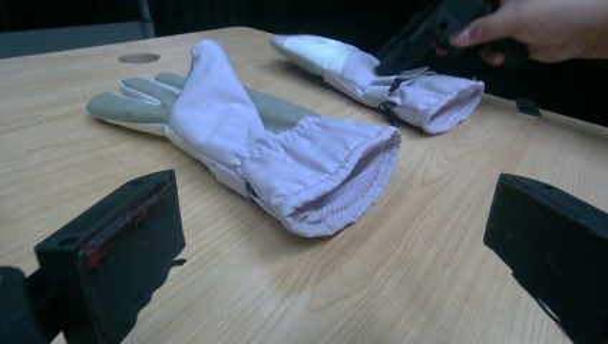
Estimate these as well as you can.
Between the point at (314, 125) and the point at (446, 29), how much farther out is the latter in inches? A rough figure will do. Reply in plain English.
My estimate is 3in.

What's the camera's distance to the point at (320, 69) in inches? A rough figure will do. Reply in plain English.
Somewhere near 14in.

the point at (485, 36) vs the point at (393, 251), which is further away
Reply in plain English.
The point at (485, 36) is more distant.

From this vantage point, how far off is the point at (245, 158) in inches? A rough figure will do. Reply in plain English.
7in or so.

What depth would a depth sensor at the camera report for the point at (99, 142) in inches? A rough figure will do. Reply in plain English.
Maybe 9in.

